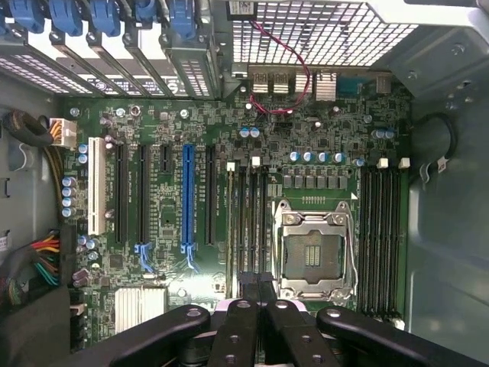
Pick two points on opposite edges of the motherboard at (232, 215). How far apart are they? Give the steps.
Physical span ≈ 31.8 cm
Edge pixels: (70, 222), (406, 208)
Span in pixels = √((406 − 70)² + (222 − 208)²) = 336 px
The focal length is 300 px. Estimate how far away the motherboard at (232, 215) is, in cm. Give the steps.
Depth = focal length × physical span ÷ span in pixels = 300 × 31.8 ÷ 336 = 28.4 cm
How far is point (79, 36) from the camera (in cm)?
16.7
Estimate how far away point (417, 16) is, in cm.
14.7
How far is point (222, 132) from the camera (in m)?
0.280
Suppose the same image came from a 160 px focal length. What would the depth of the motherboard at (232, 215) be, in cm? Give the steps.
Depth = focal length × physical span ÷ span in pixels = 160 × 31.8 ÷ 336 = 15.1 cm
